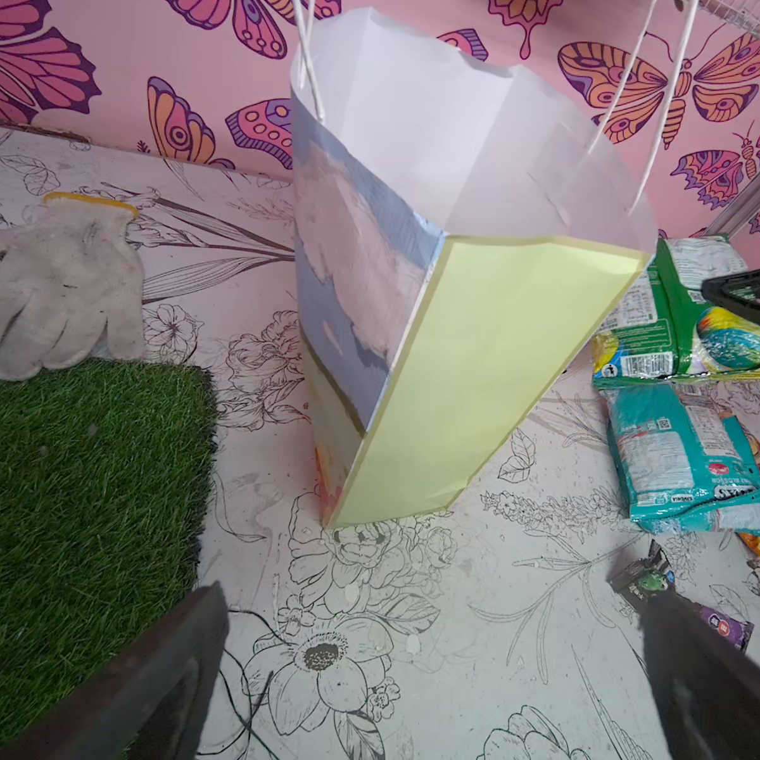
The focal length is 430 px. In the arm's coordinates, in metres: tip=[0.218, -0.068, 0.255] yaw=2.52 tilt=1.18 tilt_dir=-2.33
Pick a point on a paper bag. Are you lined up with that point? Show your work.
Paper bag: at (474, 244)
Going straight down, the gripper lands at: (302, 705)
Gap right in the picture: about 0.016 m
Gap up in the picture: about 0.125 m
Picture right, in the arm's axes = (cos(yaw), sin(yaw)) = (cos(2.52), sin(2.52)) = (-0.813, 0.582)
Picture up, in the arm's axes = (-sin(yaw), cos(yaw)) = (-0.582, -0.813)
Move = gap right * picture right + gap up * picture up = 0.016 * (-0.813, 0.582) + 0.125 * (-0.582, -0.813) = (-0.086, -0.092) m
Target = tip + move = (0.218, -0.068) + (-0.086, -0.092) = (0.132, -0.160) m
Distance to move = sqrt((-0.086)^2 + (-0.092)^2) = 0.126 m
Lined up (within 0.02 m)? 0.126 >= 0.02, so no
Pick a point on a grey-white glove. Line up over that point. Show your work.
Grey-white glove: at (69, 278)
Going straight down, the gripper lands at: (302, 705)
Gap right in the picture: about -0.256 m
Gap up in the picture: about 0.282 m
Picture right, in the arm's axes = (cos(yaw), sin(yaw)) = (cos(2.52), sin(2.52)) = (-0.813, 0.582)
Picture up, in the arm's axes = (-sin(yaw), cos(yaw)) = (-0.582, -0.813)
Move = gap right * picture right + gap up * picture up = -0.256 * (-0.813, 0.582) + 0.282 * (-0.582, -0.813) = (0.044, -0.378) m
Target = tip + move = (0.218, -0.068) + (0.044, -0.378) = (0.262, -0.446) m
Distance to move = sqrt(0.044^2 + (-0.378)^2) = 0.381 m
Lined up to begin with (within 0.02 m)? 0.381 >= 0.02, so no
